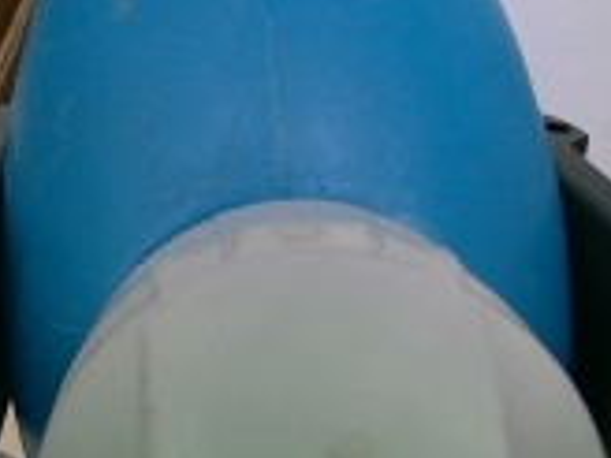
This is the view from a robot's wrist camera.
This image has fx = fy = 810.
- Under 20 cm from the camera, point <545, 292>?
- Yes
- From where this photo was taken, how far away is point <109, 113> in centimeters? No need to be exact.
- 8 cm
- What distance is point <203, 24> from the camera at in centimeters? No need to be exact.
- 8 cm
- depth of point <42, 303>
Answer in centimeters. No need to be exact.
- 8 cm
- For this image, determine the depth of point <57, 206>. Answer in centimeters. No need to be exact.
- 8 cm
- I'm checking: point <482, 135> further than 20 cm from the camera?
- No
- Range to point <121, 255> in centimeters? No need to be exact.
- 8 cm
